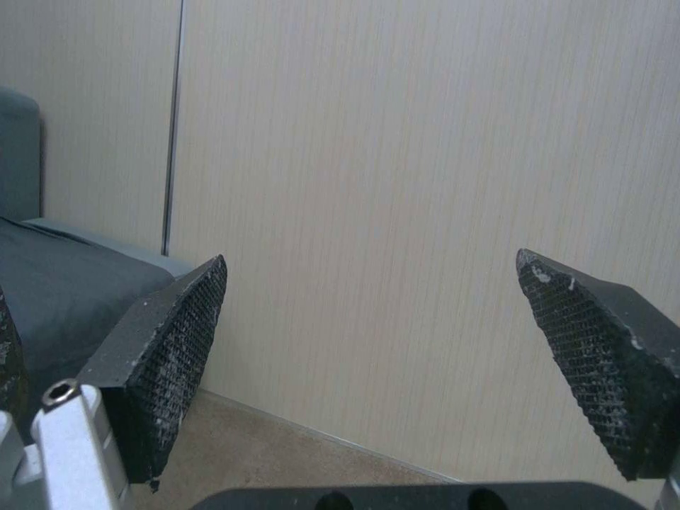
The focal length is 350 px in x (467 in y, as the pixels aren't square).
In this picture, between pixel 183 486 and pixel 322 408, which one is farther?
pixel 322 408

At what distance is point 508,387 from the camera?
0.848 meters

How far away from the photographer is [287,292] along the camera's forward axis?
959mm

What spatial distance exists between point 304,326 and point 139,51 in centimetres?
74.0

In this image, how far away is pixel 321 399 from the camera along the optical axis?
0.983 meters

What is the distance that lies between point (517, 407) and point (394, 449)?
329mm

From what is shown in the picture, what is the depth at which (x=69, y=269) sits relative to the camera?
756mm

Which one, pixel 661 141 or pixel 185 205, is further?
pixel 185 205

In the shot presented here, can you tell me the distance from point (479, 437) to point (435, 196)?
0.482 metres

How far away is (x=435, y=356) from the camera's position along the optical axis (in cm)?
88.5

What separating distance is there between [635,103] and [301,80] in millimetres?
735

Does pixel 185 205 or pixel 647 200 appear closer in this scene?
pixel 647 200

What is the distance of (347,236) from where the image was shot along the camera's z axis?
896 millimetres

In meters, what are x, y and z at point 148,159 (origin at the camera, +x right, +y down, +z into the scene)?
(-0.563, -0.213, 1.001)

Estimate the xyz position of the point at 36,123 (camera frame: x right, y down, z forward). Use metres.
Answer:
(-0.944, -0.311, 1.059)

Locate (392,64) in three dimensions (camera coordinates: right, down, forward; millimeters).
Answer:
(120, -337, 800)

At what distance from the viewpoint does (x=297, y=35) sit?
84.8 cm

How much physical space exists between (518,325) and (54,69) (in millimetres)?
1411

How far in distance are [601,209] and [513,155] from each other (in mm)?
203

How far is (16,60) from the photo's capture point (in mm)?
1056

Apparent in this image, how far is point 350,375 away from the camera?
0.951 m
